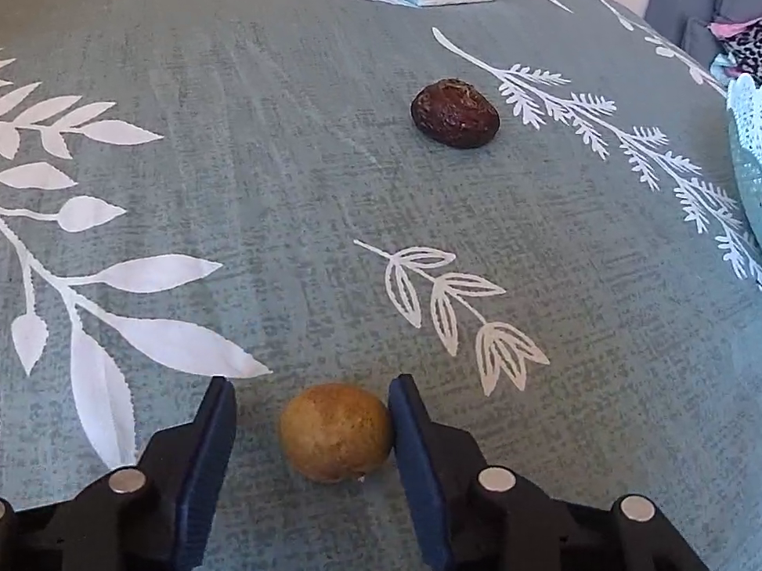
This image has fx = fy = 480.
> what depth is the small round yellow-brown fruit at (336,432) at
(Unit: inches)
Looks like 4.2 inches.
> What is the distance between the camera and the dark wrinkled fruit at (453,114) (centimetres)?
Roughly 19.9 centimetres.
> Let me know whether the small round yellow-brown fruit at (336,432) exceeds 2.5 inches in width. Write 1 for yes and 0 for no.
0
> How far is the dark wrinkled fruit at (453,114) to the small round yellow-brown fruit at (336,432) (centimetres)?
They're about 15.1 centimetres apart.
